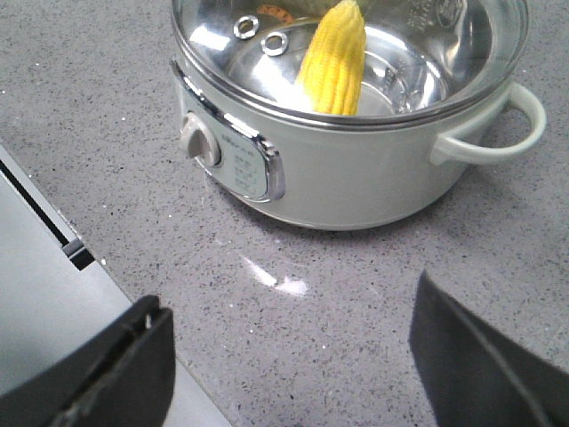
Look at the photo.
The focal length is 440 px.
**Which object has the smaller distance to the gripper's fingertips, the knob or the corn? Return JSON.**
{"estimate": "knob"}

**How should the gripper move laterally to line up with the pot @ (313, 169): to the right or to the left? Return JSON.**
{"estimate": "right"}

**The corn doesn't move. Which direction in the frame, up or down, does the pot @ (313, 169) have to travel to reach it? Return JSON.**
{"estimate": "up"}

